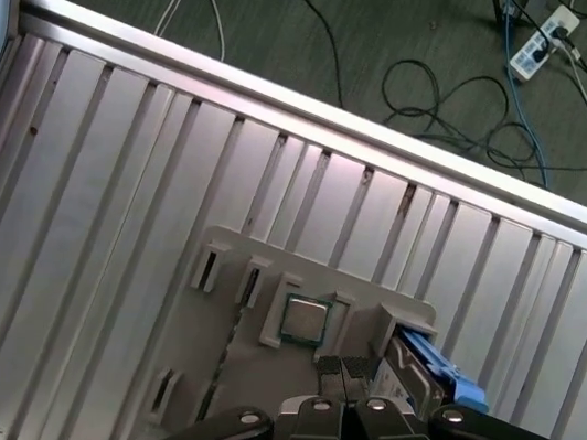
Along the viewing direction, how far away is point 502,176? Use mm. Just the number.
376
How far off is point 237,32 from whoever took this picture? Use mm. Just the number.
1219
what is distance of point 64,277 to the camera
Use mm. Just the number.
378
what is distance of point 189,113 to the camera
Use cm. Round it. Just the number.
38
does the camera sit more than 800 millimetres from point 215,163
No.
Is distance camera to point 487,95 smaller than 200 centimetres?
Yes.
